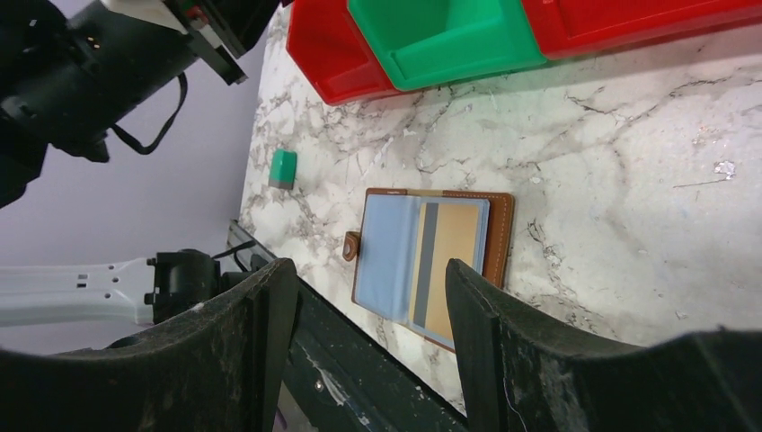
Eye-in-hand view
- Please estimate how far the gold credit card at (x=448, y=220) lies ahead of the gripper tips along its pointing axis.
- Around 8.1 cm to go.
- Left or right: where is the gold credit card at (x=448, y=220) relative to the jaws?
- Looks like right.
